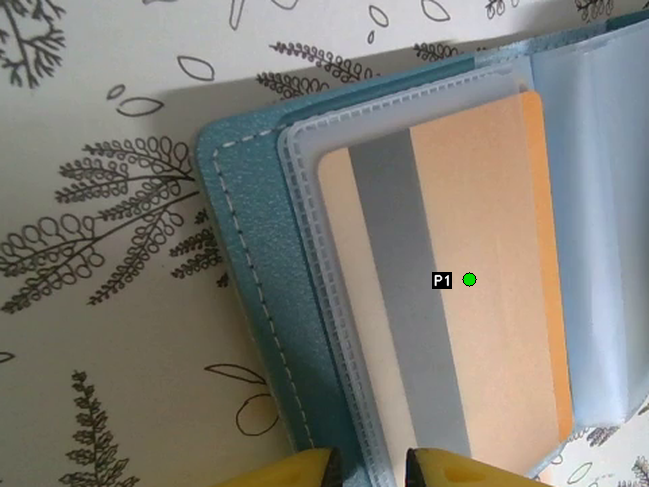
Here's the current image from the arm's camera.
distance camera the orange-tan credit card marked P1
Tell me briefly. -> It's roughly 4.0 inches from the lens.
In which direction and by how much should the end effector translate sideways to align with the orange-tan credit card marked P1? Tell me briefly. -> I'd say 0.7 inches to the right.
